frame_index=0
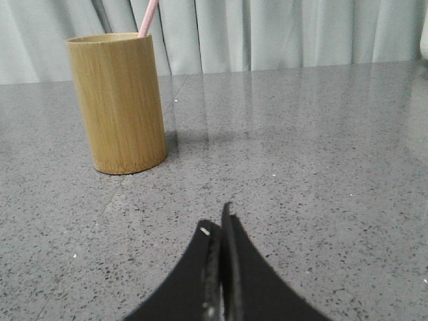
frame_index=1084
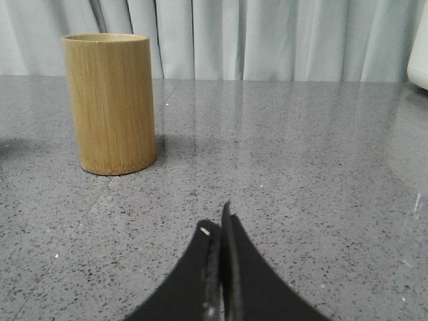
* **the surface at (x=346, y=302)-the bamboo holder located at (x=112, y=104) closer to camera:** the surface at (x=346, y=302)
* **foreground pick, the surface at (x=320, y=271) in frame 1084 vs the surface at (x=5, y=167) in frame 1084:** the surface at (x=320, y=271) in frame 1084
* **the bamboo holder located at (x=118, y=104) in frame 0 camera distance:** 0.31 m
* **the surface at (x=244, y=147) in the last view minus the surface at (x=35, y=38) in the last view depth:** -0.32 m
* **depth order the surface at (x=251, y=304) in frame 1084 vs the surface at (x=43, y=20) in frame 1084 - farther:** the surface at (x=43, y=20) in frame 1084
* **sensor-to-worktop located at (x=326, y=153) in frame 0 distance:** 0.36 m
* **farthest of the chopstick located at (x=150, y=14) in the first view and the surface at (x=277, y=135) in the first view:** the surface at (x=277, y=135) in the first view
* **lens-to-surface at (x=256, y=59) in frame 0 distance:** 0.73 m
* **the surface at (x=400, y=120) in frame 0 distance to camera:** 0.42 m
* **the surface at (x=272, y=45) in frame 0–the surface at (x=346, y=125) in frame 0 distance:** 0.36 m
